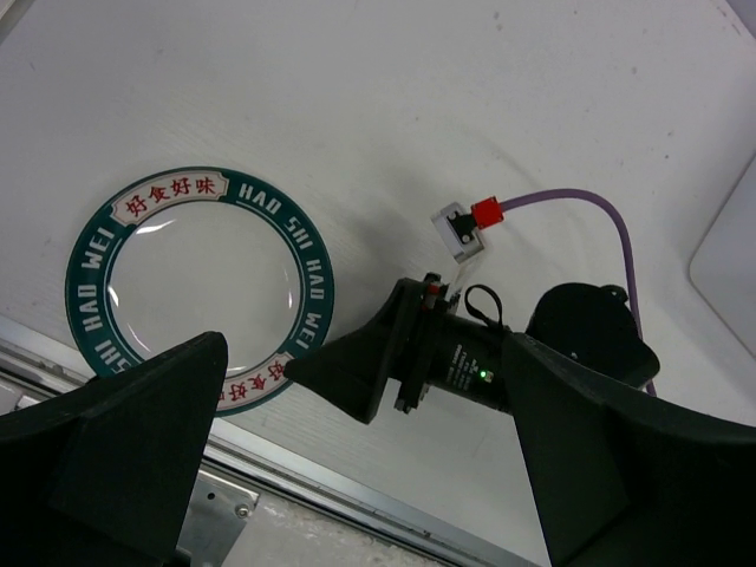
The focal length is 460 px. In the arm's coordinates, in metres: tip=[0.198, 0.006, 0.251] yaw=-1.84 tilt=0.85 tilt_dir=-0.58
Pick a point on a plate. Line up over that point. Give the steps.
Plate: at (207, 289)
Spot straight below the gripper: (276, 284)
Gap right in the image ≈ -0.055 m
Gap up in the image ≈ -0.003 m
Image right, in the arm's axes = (cos(yaw), sin(yaw)) = (cos(-1.84), sin(-1.84)) = (-0.266, -0.964)
Image up, in the arm's axes = (-sin(yaw), cos(yaw)) = (0.964, -0.266)
Move = gap right × image right + gap up × image up = -0.055 × (-0.266, -0.964) + (-0.003) × (0.964, -0.266) = (0.012, 0.054) m
New position = tip + move = (0.198, 0.006) + (0.012, 0.054) = (0.210, 0.060) m
Length of the move = √(0.012² + 0.054²) = 0.055 m
Already lined up (within 0.02 m)? 0.055 ≥ 0.02, so no
